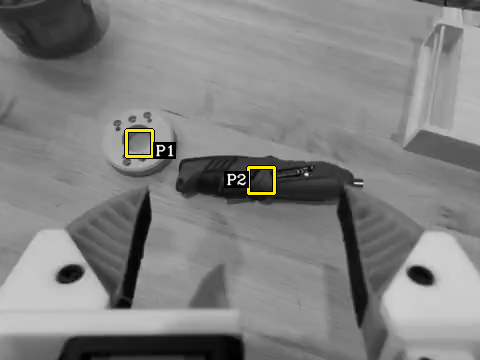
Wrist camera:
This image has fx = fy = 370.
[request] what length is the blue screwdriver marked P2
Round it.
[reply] The overall length of the blue screwdriver marked P2 works out to 22 cm.
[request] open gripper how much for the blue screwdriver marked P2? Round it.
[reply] For the blue screwdriver marked P2, the width is 5 cm.
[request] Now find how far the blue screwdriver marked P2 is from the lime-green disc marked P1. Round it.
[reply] Taking depth into account, the lime-green disc marked P1 and the blue screwdriver marked P2 are 17 cm apart.
